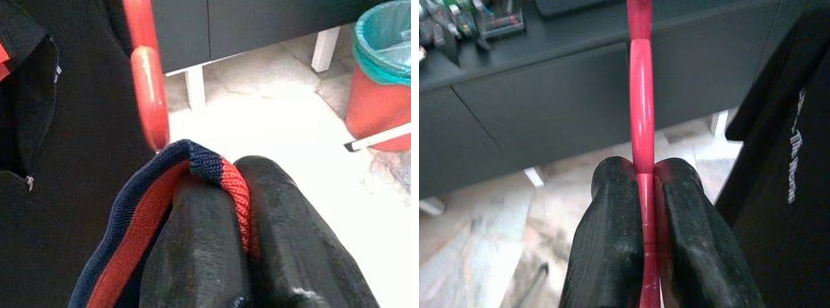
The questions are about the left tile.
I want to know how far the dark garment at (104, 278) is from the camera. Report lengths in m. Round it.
That's 0.10 m.
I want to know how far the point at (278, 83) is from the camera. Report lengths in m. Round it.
That's 1.15 m.
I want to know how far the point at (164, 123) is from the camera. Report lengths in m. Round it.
That's 0.10 m.
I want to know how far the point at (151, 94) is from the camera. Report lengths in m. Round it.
That's 0.09 m.
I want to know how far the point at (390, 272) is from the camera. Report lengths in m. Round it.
That's 0.78 m.
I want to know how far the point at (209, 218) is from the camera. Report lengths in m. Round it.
That's 0.06 m.
